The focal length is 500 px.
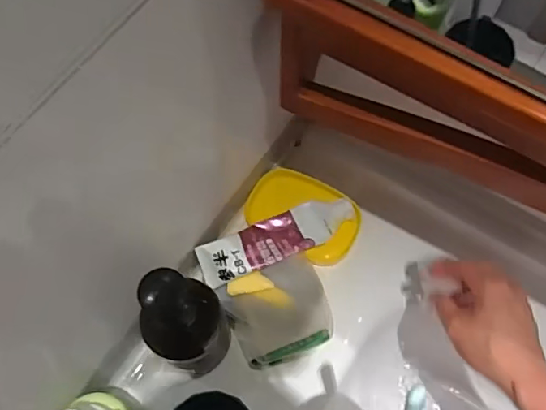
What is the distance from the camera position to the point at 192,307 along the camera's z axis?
429mm

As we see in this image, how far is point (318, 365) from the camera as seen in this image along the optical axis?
0.551 meters

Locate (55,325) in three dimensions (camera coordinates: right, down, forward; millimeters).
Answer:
(-206, 116, 466)

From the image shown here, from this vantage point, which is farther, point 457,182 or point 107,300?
point 457,182

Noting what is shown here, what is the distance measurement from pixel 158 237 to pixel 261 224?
12.7 centimetres

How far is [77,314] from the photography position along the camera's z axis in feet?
1.581

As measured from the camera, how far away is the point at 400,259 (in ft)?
1.964

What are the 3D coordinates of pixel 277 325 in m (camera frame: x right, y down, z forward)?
(0.005, 0.135, 0.546)

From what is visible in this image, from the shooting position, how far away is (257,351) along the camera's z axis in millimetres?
541

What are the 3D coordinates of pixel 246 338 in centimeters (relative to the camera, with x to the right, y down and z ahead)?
(-3.0, 15.2, 55.2)

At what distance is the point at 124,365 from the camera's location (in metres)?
0.531

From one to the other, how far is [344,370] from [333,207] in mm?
188

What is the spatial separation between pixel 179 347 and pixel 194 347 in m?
0.013

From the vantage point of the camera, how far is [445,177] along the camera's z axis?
612 millimetres

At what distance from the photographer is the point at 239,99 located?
50.6 cm

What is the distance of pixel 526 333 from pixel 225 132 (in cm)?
33.8

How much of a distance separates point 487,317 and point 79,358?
387 millimetres

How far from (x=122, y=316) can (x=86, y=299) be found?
4.4cm

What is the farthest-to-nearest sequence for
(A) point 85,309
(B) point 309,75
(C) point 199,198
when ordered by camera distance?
1. (C) point 199,198
2. (A) point 85,309
3. (B) point 309,75

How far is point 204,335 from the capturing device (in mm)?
446

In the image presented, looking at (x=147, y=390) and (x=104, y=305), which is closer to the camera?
(x=104, y=305)

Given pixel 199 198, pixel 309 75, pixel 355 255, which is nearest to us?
pixel 309 75

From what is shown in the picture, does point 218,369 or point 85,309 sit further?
point 218,369
